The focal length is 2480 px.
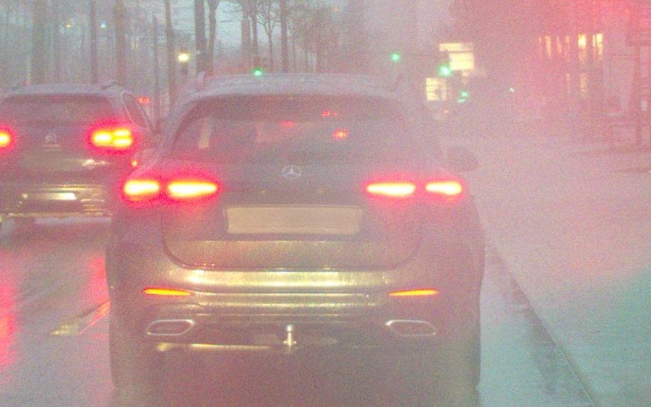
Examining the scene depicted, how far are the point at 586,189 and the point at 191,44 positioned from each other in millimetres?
1932

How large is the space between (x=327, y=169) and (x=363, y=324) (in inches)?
28.6

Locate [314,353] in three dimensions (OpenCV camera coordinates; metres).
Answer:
(-0.05, 0.69, 11.41)

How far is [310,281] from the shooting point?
11.4m

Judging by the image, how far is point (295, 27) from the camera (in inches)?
449

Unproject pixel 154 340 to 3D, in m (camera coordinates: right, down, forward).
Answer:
(-0.78, 0.62, 11.43)

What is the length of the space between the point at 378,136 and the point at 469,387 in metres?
1.22

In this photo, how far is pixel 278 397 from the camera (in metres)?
11.4

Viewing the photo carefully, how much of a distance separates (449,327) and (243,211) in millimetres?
1090

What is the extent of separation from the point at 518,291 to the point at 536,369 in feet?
1.23

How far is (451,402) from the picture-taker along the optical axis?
37.5ft

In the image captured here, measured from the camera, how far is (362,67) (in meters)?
11.4

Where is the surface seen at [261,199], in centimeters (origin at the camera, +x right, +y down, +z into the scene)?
(-30, -2, 1142)

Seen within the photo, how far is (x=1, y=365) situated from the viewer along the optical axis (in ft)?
37.1

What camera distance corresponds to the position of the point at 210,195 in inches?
451

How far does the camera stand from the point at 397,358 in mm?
11397

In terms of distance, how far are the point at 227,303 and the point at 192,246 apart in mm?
332

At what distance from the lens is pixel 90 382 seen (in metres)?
11.3
